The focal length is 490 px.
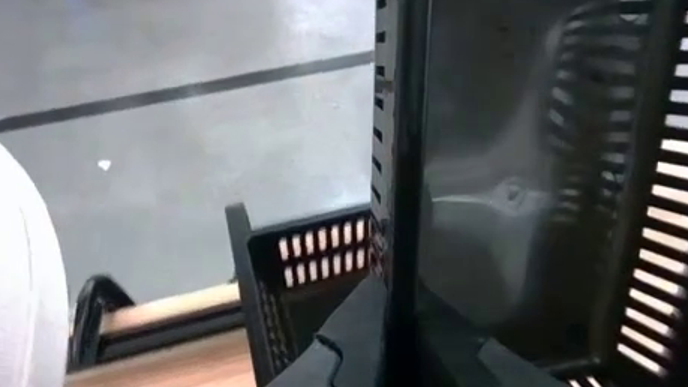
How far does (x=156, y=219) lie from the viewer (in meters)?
1.379

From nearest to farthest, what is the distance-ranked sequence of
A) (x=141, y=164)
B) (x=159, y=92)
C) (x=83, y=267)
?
(x=83, y=267) < (x=141, y=164) < (x=159, y=92)

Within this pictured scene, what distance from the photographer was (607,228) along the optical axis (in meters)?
0.203

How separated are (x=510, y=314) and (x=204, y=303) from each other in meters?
0.298

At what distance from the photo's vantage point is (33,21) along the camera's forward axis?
193.7cm

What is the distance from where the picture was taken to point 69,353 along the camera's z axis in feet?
1.283

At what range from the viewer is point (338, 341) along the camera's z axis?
7.1 cm

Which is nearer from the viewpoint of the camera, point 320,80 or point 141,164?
point 141,164

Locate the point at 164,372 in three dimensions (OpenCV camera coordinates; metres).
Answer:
(-0.150, 0.150, 0.398)

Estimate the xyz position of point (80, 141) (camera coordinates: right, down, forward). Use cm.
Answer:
(-84.1, -16.3, 155.7)

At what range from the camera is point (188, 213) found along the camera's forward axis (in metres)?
1.391

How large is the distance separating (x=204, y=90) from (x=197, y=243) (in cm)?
62.0

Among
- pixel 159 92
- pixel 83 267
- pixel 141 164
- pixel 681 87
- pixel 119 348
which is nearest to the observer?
pixel 681 87

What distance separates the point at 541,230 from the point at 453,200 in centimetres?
4.3

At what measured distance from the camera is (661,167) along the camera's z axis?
19.4 centimetres

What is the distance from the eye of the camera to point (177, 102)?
1.665 metres

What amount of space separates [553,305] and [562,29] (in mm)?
113

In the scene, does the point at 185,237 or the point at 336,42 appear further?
the point at 336,42

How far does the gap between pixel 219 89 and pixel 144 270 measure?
2.339 ft

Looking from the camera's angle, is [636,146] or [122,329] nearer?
[636,146]

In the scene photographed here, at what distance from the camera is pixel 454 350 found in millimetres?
69

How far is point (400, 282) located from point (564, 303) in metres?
0.152

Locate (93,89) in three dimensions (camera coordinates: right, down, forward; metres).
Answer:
(-0.869, -0.360, 1.703)
